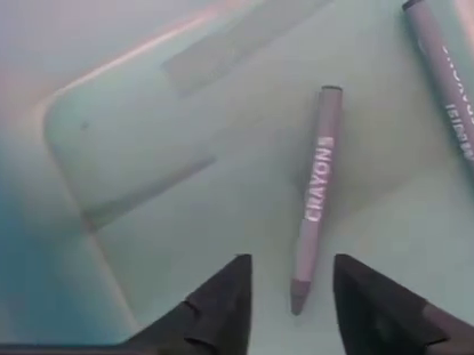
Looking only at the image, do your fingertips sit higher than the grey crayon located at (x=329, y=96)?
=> no
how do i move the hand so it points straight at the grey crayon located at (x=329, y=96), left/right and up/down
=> 1.4cm to the right and 4.8cm up
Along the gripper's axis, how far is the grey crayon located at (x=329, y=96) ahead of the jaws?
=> 5.0cm
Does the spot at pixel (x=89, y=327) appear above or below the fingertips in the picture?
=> below
